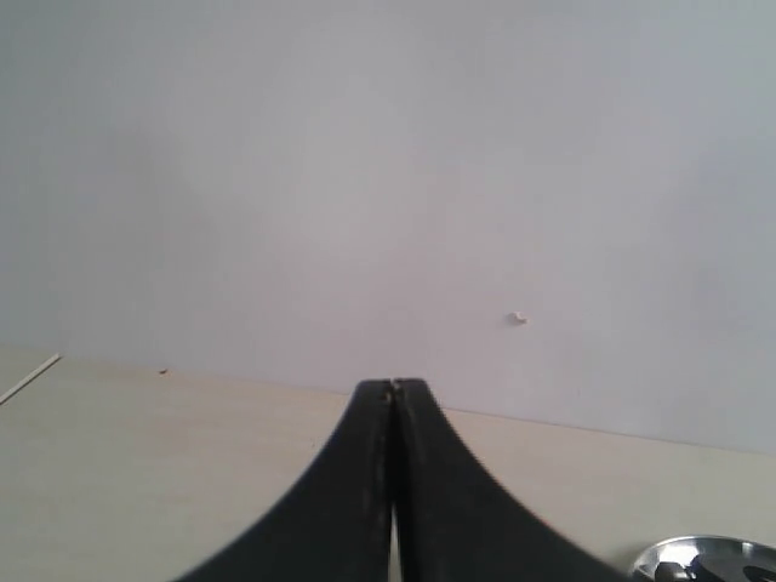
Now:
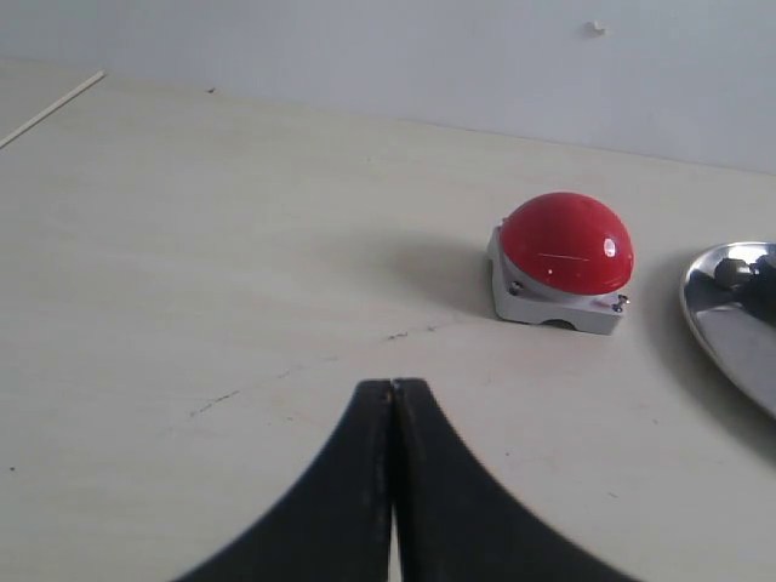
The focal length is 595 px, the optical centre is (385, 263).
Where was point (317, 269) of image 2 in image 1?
out of view
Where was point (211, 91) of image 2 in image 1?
[163, 372]
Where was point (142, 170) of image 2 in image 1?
[80, 471]
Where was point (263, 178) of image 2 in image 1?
[205, 475]
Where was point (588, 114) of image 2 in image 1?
[521, 390]
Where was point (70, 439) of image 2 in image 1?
out of view
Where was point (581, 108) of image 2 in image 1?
[514, 385]
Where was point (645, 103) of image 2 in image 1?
[571, 382]
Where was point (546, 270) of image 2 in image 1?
out of view
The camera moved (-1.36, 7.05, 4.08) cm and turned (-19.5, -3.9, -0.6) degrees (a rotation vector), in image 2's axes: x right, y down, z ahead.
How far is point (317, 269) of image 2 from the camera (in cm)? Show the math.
In image 1: out of view, so can't triangulate
Depth by eye ≈ 42.8 cm
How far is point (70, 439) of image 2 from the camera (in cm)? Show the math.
In image 1: out of view, so can't triangulate
Depth by eye ≈ 29.7 cm
